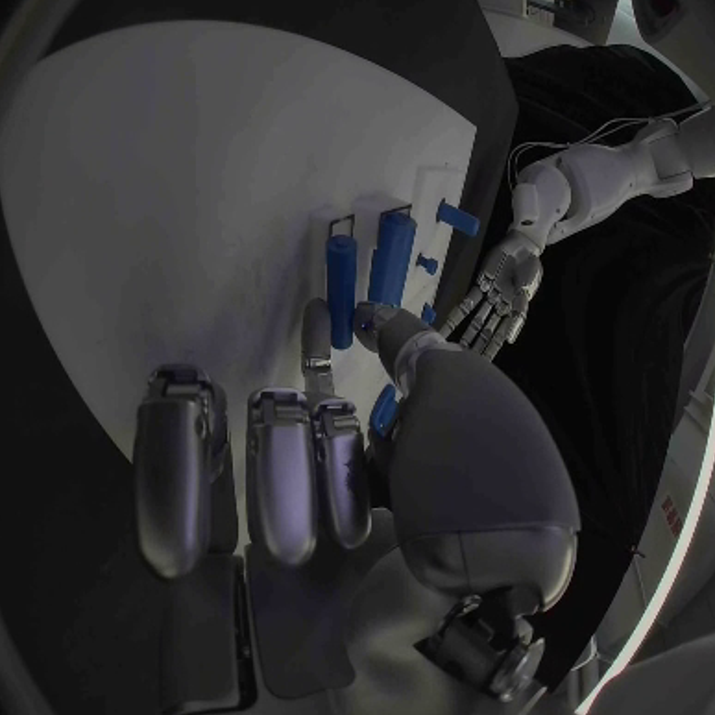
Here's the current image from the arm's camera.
Prompt: Looking at this photo, what's the depth of the spot at (241, 167)? No need to be exact.
Response: 77 millimetres

Prompt: I'm checking: the spot at (327, 181) further than 70 millimetres from the camera?
Response: yes

Prompt: Let me know the depth of the spot at (165, 316). No need to be exact.
Response: 75 millimetres

Prompt: Seen from the camera, which is farther off, the spot at (316, 200) or the spot at (557, 364)?
Response: the spot at (557, 364)

